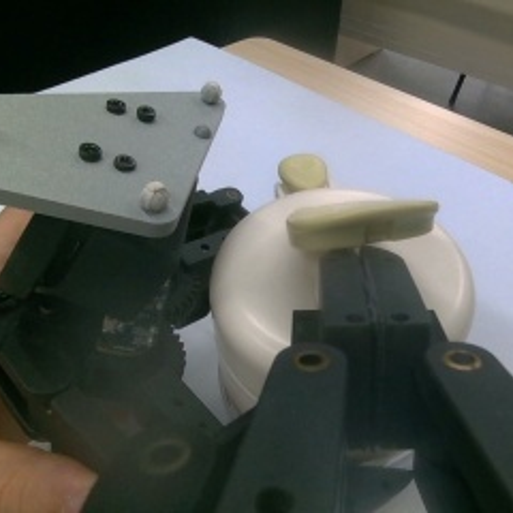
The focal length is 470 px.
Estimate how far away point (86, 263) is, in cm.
9.6
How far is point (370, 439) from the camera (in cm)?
8.0
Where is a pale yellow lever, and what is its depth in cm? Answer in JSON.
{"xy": [345, 225], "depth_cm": 10.6}
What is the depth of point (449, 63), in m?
1.427
